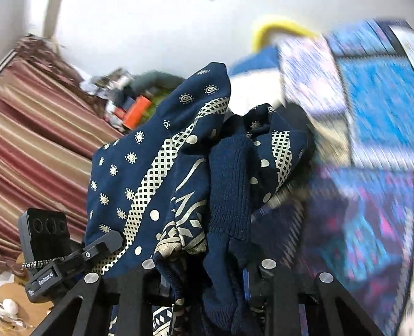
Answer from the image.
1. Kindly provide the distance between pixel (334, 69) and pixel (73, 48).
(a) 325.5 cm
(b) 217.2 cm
b
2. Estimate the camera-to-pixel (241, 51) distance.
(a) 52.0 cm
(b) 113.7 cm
b
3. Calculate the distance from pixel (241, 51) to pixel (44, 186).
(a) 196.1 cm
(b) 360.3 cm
a
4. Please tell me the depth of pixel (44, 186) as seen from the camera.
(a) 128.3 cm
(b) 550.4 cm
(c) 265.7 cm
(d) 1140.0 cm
a
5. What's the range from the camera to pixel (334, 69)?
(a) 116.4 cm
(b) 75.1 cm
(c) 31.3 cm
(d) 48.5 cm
c
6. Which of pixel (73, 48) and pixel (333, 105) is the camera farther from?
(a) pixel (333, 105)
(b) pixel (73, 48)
b
